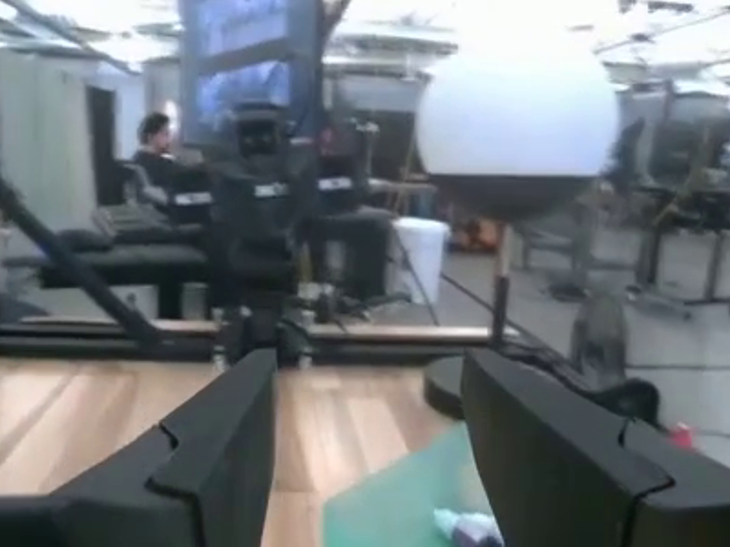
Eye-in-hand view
So how far away from us is the surface at (x=612, y=203) in this picture?
approx. 5.10 m
So how far away from us is the surface at (x=681, y=132) in this picture?
approx. 4.93 m
So how far away from us is the surface at (x=256, y=115) in this picture?
approx. 0.59 m
So how far away from us is the surface at (x=692, y=307) in this picture?
approx. 4.57 m
